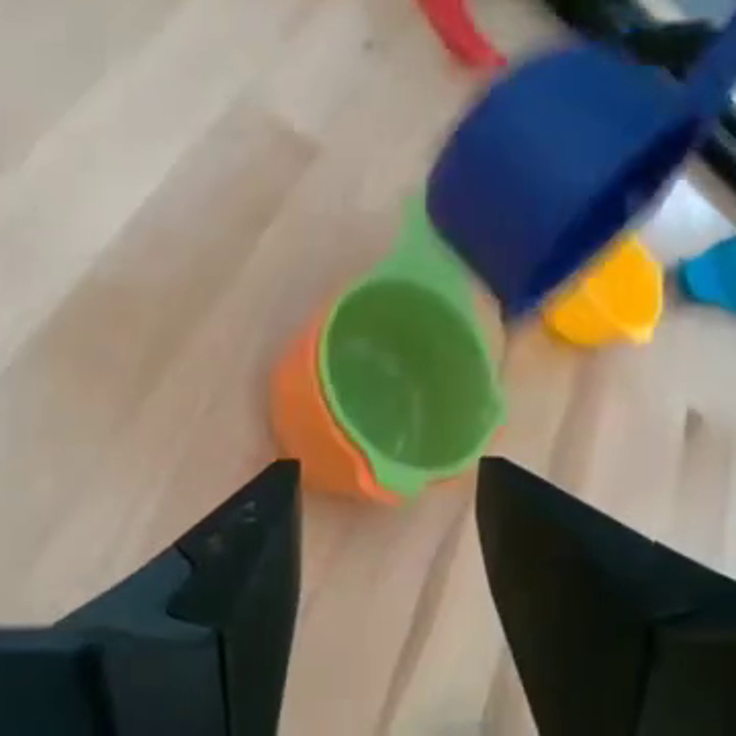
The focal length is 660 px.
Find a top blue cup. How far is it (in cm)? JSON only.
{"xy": [579, 133], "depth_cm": 16.2}
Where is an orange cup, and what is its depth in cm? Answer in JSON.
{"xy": [315, 442], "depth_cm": 24.5}
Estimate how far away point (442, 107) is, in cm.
40.2
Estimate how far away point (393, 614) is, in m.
0.274
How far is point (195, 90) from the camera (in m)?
0.313
